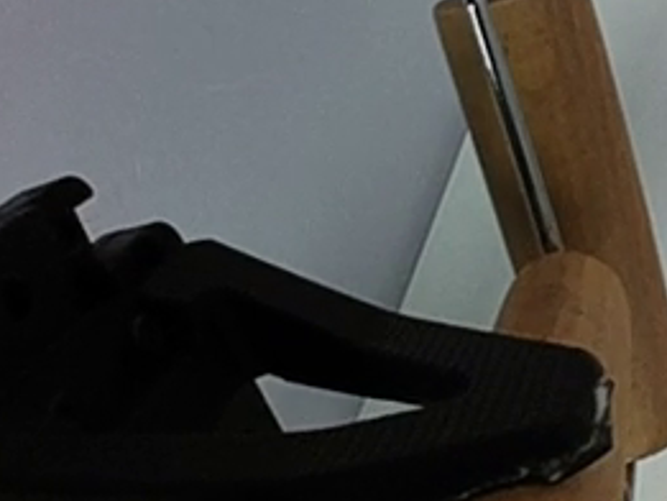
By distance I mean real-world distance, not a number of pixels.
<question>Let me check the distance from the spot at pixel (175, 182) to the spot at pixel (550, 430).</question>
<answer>roughly 0.457 m</answer>
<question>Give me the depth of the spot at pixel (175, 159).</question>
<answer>roughly 0.526 m</answer>
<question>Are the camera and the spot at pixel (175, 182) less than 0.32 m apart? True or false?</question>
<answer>false</answer>
